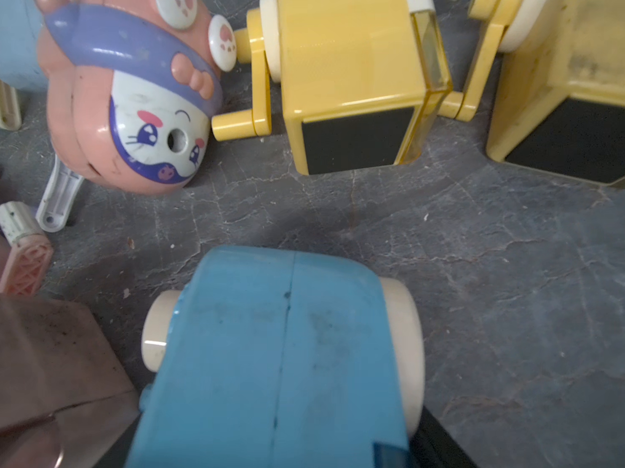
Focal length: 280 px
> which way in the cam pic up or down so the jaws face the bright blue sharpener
up
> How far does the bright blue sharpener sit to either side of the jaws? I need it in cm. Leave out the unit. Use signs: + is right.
-0.3
